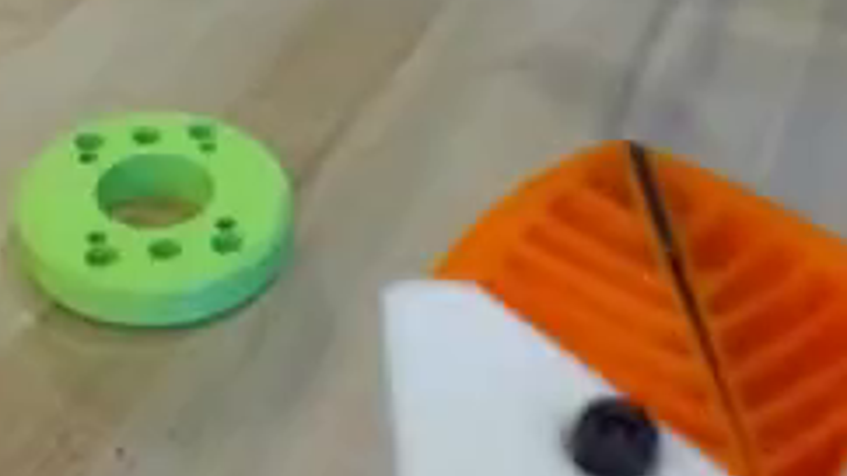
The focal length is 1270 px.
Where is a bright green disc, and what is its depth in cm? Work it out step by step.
Pixel: (152, 194)
Endpoints: (15, 218), (288, 218)
Size in pixels = 288 - 15 = 273 px
Physical size ≈ 8.7 cm
Distance = focal length · physical size / size in pixels = 1270 · 8.7 / 273 = 40.5 cm
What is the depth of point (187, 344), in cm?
39.0
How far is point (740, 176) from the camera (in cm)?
47.1
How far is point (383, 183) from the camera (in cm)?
45.7
